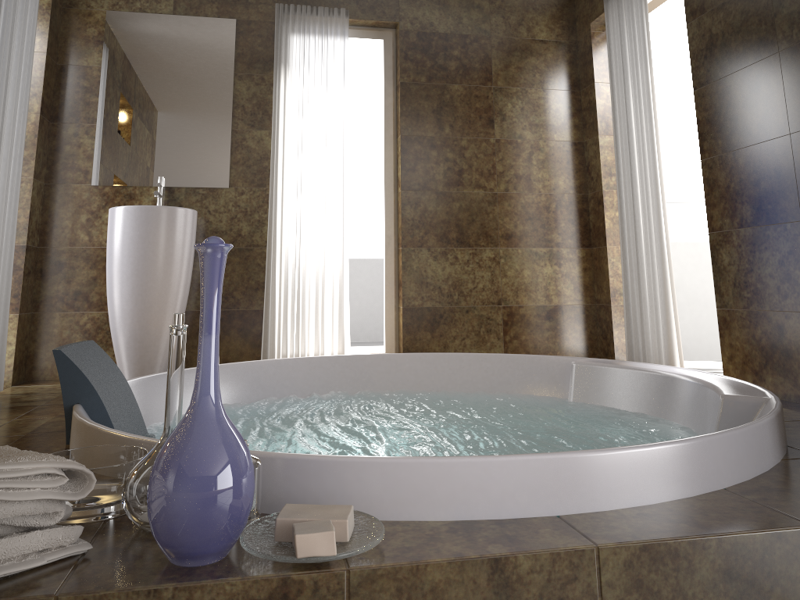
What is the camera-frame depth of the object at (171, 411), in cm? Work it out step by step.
Edges: (186, 324), (131, 520)
Real size parallel to the image plane ≈ 31.0 cm
Size in pixels = √((186 − 131)² + (520 − 324)²) = 204 px
Focal length ≈ 680 px
Distance from the camera = focal length × real size / size in pixels = 680 × 31.0 / 204 = 103.3 cm
